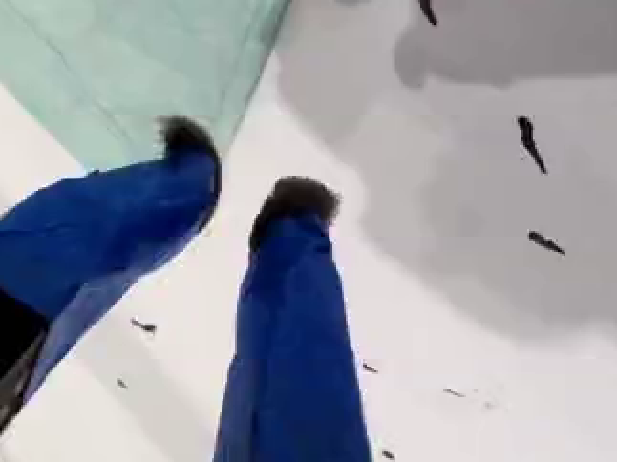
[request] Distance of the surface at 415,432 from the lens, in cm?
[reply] 18.6 centimeters
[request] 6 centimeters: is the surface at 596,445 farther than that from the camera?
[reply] yep
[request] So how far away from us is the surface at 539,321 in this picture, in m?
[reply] 0.156 meters
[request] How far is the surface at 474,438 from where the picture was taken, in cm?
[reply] 17.5 centimeters
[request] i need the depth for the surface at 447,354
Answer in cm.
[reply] 17.3 centimeters
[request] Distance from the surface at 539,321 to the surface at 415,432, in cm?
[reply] 4.2 centimeters
